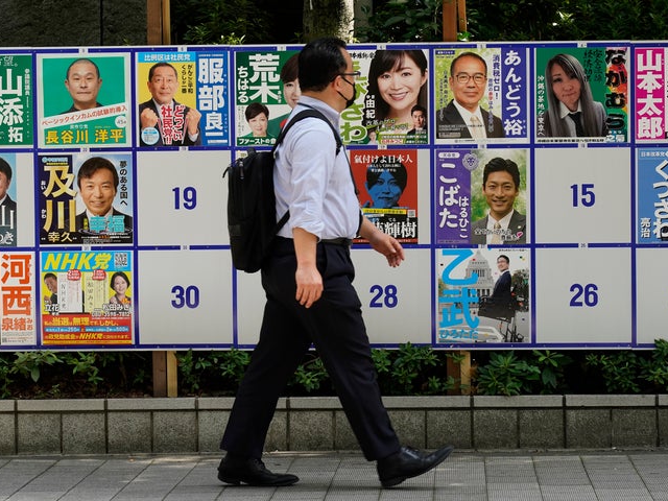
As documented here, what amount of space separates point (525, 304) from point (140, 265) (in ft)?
7.77

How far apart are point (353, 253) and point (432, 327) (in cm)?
66

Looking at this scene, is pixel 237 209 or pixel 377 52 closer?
pixel 237 209

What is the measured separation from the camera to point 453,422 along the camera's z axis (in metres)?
13.8

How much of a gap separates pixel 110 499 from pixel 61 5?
29.8 ft

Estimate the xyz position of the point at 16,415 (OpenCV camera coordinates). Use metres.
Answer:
(-1.94, 1.01, 14.03)

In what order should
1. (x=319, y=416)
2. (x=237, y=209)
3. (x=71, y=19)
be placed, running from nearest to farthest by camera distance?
(x=237, y=209) < (x=319, y=416) < (x=71, y=19)

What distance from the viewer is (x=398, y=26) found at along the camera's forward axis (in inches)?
620

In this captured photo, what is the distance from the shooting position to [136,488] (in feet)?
40.1

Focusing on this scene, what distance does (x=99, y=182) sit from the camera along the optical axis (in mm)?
14132

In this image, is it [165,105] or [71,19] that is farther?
[71,19]

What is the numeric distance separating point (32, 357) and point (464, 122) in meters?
3.02

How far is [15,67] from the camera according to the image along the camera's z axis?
14.1 metres

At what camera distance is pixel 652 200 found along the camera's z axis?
14.0 metres

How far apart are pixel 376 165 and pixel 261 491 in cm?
277

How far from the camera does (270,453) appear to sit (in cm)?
1397

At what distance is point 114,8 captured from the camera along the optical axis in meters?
20.0

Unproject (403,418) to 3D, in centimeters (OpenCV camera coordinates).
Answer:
(42, 101, 1385)

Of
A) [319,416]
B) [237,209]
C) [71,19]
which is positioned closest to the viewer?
[237,209]

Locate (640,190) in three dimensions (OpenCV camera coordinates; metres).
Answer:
(1.86, -0.36, 13.95)

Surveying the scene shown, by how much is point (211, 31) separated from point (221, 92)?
3.43 metres

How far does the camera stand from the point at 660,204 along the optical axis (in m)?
13.9

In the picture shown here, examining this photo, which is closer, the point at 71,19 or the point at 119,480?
the point at 119,480
